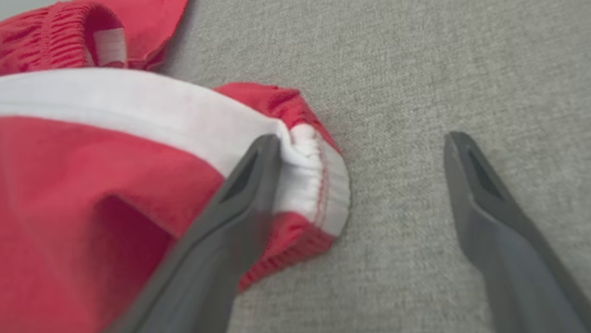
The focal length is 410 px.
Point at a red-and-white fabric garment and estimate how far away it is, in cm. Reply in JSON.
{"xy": [22, 183], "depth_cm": 9.3}
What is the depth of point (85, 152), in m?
0.10
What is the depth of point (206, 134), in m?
0.10
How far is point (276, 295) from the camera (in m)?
0.10
